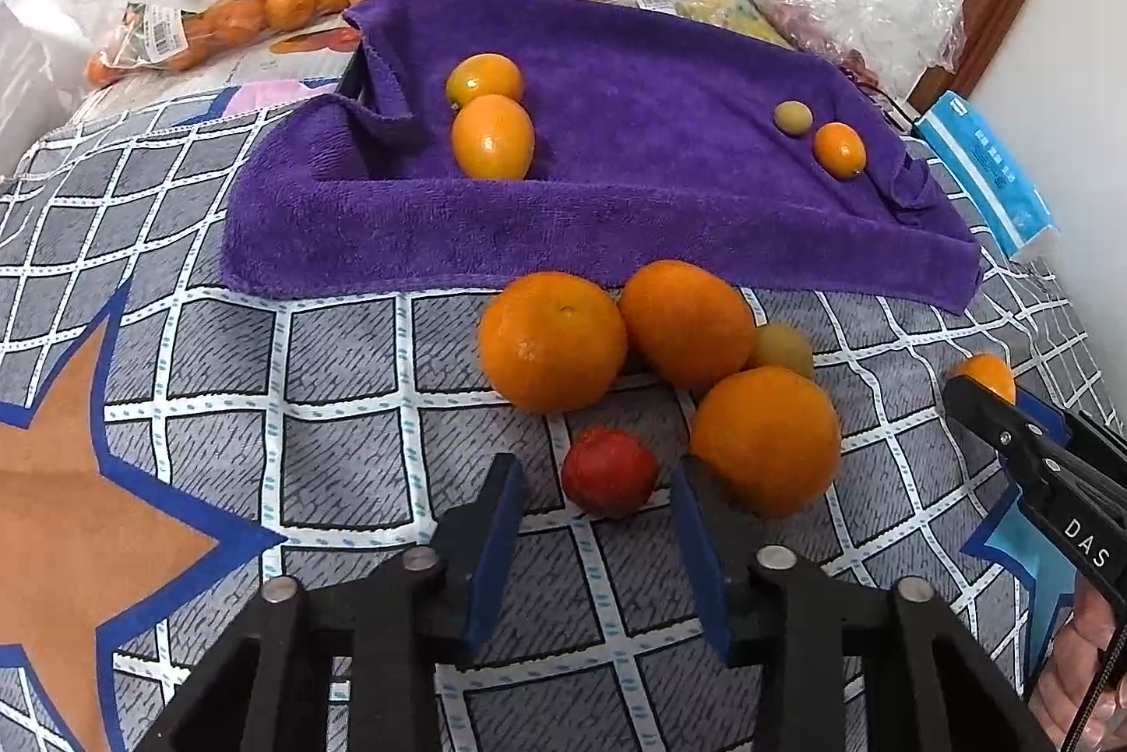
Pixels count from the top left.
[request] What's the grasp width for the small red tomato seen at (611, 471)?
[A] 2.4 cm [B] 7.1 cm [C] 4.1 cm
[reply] [A] 2.4 cm
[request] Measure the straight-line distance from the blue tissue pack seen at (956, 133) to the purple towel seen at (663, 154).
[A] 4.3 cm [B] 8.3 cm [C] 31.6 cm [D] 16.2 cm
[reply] [C] 31.6 cm
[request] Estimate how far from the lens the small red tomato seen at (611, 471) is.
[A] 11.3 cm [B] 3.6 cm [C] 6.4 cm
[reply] [A] 11.3 cm
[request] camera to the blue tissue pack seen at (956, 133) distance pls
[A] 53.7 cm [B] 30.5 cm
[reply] [B] 30.5 cm
